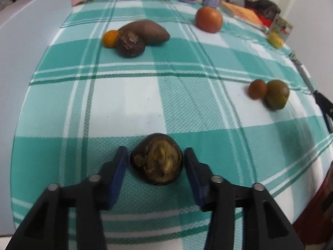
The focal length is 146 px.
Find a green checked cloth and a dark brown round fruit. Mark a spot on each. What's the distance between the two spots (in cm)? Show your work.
Green checked cloth: at (132, 103), depth ~ 15.3 cm
Dark brown round fruit: at (156, 165), depth ~ 10.0 cm
Difference across the image ~ 5.4 cm
Depth difference = 15.3 - 10.0 = 5.3 cm
Distance = sqrt(difference across the image**2 + depth difference**2) = sqrt(5.4**2 + 5.3**2) = 7.6 cm
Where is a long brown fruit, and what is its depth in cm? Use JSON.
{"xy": [146, 31], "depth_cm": 18.9}
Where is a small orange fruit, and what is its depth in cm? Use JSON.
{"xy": [109, 38], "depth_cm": 18.6}
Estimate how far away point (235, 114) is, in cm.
16.3
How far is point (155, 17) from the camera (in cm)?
28.0
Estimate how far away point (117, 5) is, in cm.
31.5
